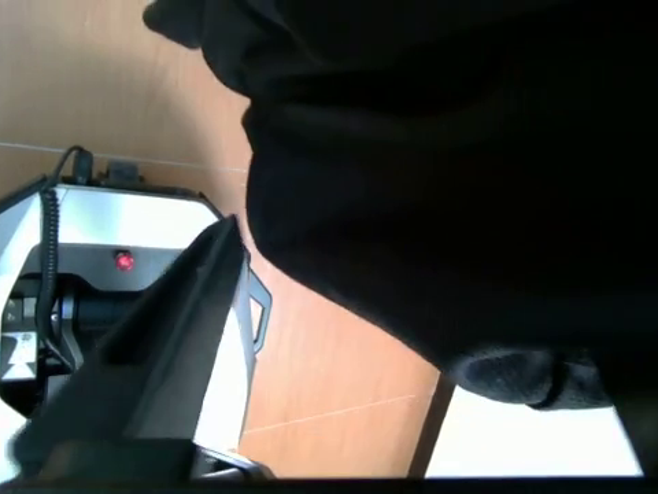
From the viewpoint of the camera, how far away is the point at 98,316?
867 mm

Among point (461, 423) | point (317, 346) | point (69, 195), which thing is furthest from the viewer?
point (461, 423)

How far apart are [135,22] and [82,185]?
363 millimetres

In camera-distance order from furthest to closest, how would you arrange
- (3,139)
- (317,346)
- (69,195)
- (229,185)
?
1. (317,346)
2. (229,185)
3. (3,139)
4. (69,195)

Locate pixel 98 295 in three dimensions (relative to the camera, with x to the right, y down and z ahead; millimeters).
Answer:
(-418, 89, 858)

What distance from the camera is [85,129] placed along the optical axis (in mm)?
920

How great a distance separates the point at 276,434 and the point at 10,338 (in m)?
0.839

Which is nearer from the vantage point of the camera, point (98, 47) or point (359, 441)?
point (98, 47)

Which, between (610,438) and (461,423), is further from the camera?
(461,423)

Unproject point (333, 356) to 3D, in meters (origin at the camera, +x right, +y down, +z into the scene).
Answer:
(0.019, 0.344, 1.422)

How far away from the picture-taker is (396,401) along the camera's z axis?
5.379 ft

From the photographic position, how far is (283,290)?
125.1 centimetres

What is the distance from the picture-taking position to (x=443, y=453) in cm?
171.7

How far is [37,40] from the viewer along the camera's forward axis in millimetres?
842

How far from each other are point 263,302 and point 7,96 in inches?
23.41

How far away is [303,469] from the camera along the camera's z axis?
152.6 centimetres

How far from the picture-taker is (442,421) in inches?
67.85

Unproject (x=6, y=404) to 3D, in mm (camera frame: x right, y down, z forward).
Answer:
(-556, 272, 826)

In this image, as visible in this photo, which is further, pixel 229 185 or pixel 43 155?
pixel 229 185

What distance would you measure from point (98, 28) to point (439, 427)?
1.647 meters

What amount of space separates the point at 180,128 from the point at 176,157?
0.205ft

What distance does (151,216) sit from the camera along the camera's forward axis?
81.1 centimetres

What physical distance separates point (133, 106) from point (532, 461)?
1505 millimetres
